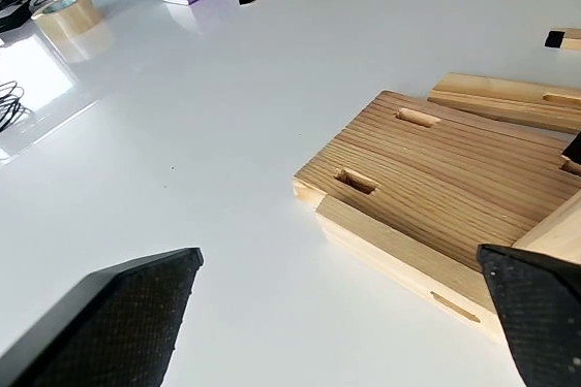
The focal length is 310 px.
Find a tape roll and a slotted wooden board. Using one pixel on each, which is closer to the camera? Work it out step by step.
Tape roll: at (64, 18), depth ≈ 59.4 cm
Slotted wooden board: at (457, 180), depth ≈ 23.3 cm
Comparison: 23.3 < 59.4
Closer to the camera: slotted wooden board
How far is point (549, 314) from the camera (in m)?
0.066
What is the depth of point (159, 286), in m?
0.077
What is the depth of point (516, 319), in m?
0.078
